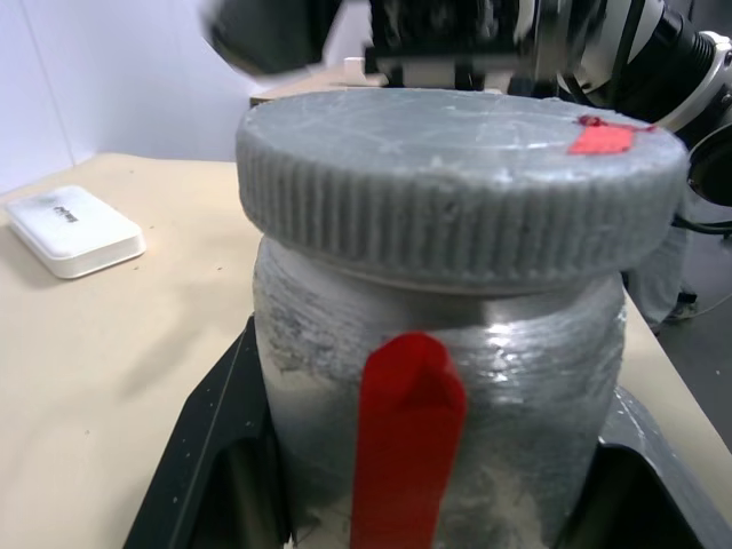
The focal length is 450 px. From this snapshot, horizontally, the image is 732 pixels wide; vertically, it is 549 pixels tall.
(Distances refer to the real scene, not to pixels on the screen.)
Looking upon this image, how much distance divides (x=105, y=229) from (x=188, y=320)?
138 millimetres

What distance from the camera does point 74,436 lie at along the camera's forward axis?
23.7cm

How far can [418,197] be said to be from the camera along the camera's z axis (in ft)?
0.166

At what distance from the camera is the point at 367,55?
0.171 meters

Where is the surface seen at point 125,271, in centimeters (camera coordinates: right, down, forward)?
(-20.6, -0.4, 38.4)

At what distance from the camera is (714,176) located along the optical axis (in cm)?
27.8

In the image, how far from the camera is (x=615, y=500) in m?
0.061

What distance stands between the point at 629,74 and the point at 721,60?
0.169 ft

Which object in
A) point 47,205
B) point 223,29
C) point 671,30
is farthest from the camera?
point 47,205

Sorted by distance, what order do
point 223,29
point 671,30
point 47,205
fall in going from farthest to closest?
point 47,205, point 671,30, point 223,29

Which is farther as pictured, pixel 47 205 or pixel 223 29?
pixel 47 205

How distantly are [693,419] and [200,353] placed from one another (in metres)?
0.303

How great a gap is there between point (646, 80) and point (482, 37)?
16.3cm

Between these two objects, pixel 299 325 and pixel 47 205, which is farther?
pixel 47 205

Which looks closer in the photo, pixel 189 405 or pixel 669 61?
pixel 189 405

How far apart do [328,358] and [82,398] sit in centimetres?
26.7

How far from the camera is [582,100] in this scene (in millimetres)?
275

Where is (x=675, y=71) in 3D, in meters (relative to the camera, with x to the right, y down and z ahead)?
(0.174, -0.115, 0.249)

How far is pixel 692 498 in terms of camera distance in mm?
55

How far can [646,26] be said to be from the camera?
24.0 cm

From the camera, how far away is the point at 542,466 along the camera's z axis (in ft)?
0.186

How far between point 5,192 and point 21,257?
7.74 inches

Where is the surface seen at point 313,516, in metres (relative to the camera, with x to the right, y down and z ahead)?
(-0.007, 0.034, 0.062)
